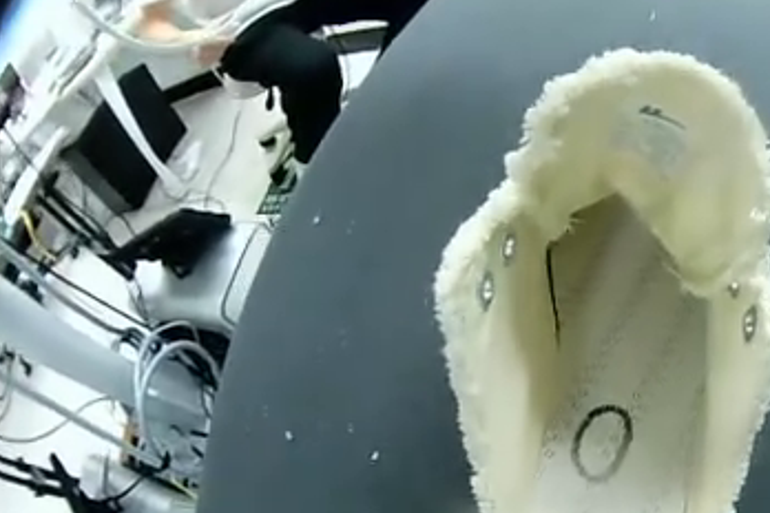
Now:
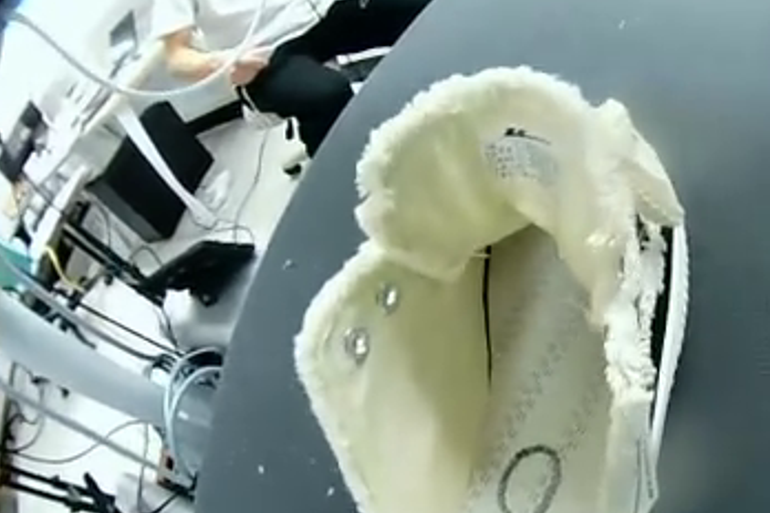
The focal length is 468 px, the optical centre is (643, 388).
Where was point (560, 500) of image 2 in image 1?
[632, 458]
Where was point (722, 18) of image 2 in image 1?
[744, 22]
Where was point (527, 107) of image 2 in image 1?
[680, 88]
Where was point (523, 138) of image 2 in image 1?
[655, 116]
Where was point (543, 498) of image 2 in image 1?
[615, 456]
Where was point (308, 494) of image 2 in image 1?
[343, 463]
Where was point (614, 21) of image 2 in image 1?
[644, 13]
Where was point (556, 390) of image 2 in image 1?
[624, 356]
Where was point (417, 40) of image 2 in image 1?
[443, 12]
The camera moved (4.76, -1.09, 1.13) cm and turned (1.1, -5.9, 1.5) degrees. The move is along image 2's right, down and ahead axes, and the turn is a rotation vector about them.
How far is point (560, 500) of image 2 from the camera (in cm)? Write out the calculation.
In image 1: (632, 458)
Lens distortion: small
Corrected for the turn = (632, 458) rotated by (-1.1, 5.9, -1.5) degrees = (682, 467)
Disparity in x = 682 − 560 = 122 px
Pixels from centre = 682 − 643 = 39 px
Depth = (focal length × move right − pixels from centre × move ahead) / disparity = (468 × 4.76 − 39 × 1.13) / 122 = (2227.68 − 44.07) / 122 = 2183.61 / 122 = 17.9 cm
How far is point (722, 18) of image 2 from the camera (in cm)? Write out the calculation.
In image 1: (744, 22)
Lens distortion: too large to triangulate
Depth by eye ≈ 30.0 cm
